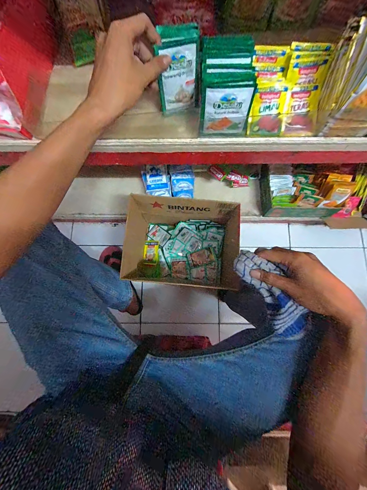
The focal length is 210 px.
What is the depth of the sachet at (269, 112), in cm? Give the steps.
Edge pixels: (274, 82), (265, 136)
Actual size ≈ 9.6 cm
Apparent size = √((274 - 265)² + (136 - 82)²) = 55 px
Distance from the camera = focal length · actual size / apparent size = 210 · 9.6 / 55 = 36.7 cm
